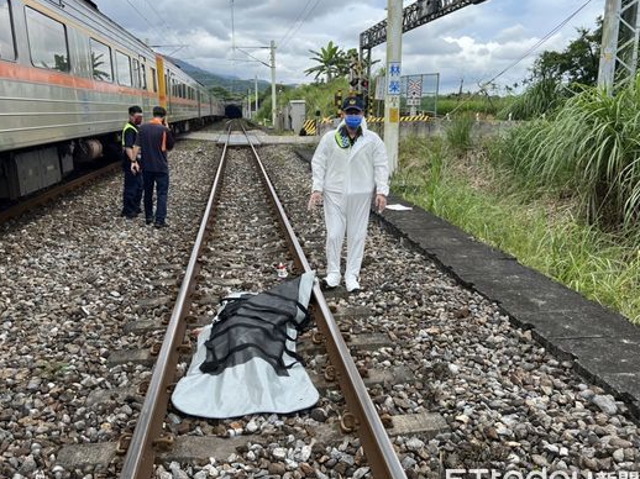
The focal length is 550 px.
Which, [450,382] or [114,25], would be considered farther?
[114,25]

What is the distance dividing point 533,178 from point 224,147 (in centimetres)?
1332

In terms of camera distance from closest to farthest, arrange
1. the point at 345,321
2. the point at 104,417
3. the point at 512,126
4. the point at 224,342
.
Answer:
1. the point at 104,417
2. the point at 224,342
3. the point at 345,321
4. the point at 512,126

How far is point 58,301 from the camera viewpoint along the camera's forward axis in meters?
4.54

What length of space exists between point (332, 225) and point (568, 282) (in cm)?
231

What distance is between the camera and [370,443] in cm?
261

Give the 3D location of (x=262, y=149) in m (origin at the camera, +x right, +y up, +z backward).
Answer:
(-2.14, 3.34, -20.49)

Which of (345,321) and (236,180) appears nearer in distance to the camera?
(345,321)

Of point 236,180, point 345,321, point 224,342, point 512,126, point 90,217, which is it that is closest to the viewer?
point 224,342

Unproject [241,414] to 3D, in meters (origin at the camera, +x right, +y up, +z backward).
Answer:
(-0.41, -0.92, -2.92)

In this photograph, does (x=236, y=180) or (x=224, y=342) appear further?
(x=236, y=180)

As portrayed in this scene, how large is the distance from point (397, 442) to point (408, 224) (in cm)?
462

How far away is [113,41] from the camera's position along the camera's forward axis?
11.8 metres

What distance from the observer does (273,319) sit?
3.86 m

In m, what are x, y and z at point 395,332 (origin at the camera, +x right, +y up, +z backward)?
(0.54, -0.67, -4.01)

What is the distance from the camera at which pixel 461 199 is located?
8.34m

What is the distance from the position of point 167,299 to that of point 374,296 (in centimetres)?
174

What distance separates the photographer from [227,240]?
668cm

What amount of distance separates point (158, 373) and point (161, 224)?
4.55m

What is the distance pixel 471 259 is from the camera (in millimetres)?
5627

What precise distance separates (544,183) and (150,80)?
12.2m

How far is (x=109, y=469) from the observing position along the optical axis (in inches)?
98.4

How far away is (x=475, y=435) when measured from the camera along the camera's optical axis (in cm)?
282
